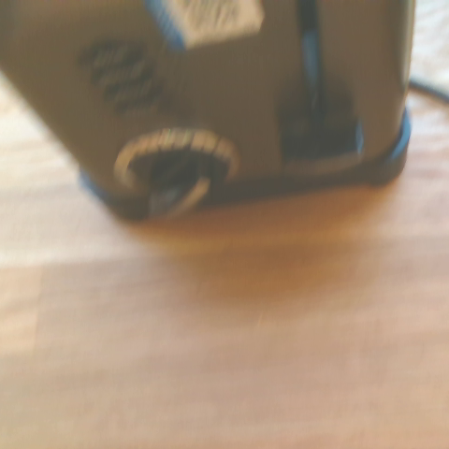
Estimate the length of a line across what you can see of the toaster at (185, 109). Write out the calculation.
Real size ≈ 15.5 cm
Opposite edges: (34, 109), (405, 109)
Size in pixels = 405 - 34 = 371 px
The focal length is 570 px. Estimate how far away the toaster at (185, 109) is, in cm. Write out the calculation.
Depth = focal length × real size / size in pixels = 570 × 15.5 / 371 = 23.8 cm
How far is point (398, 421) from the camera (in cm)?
26.2
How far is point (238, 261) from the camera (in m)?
0.295
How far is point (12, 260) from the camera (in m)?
0.307
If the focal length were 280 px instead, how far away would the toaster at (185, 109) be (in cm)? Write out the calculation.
Depth = focal length × real size / size in pixels = 280 × 15.5 / 371 = 11.7 cm
